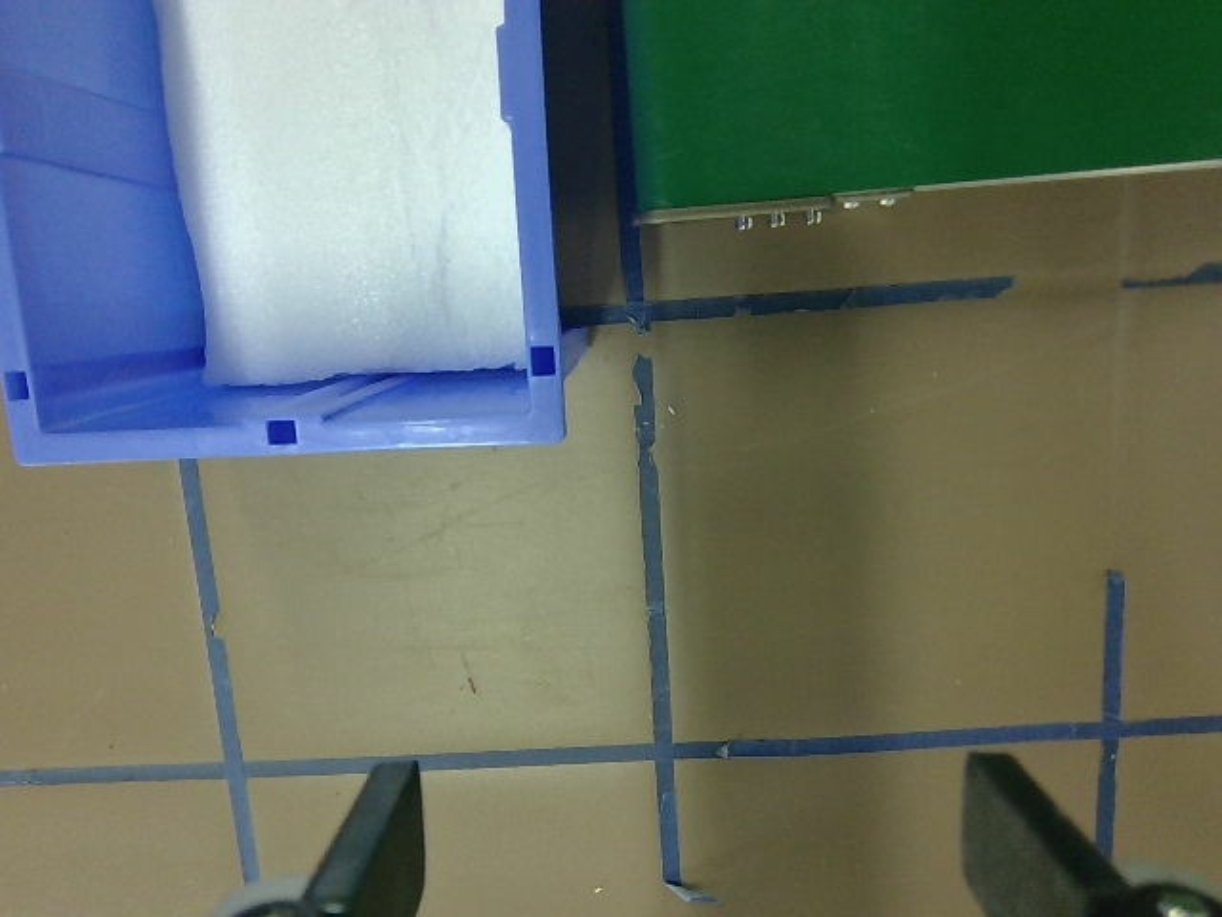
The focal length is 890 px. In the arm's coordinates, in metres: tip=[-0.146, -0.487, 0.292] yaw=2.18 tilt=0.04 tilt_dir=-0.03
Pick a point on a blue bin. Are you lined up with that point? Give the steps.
Blue bin: pixel (100, 285)
Spot straight below the gripper: (658, 487)
Error right in the image ≈ -0.223 m
Error up in the image ≈ 0.105 m
Image right, in the arm's axes = (cos(yaw), sin(yaw)) = (cos(2.18), sin(2.18)) = (-0.572, 0.820)
Image up, in the arm's axes = (-sin(yaw), cos(yaw)) = (-0.820, -0.572)
Move = error right × image right + error up × image up = -0.223 × (-0.572, 0.820) + 0.105 × (-0.820, -0.572) = (0.041, -0.243) m
Target = tip + move = (-0.146, -0.487) + (0.041, -0.243) = (-0.105, -0.730) m
Length of the move = √(0.041² + (-0.243)²) = 0.246 m
Lined up (within 0.02 m)? 0.246 ≥ 0.02, so no
